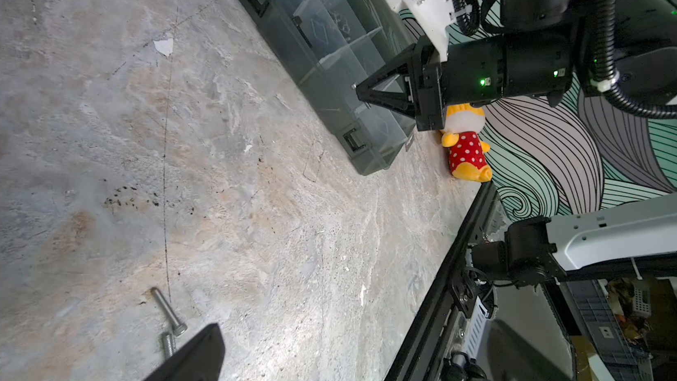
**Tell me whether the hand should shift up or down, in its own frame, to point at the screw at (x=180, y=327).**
Down.

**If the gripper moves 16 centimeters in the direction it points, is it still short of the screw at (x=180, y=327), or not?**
No.

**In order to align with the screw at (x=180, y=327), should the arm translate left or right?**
Left.

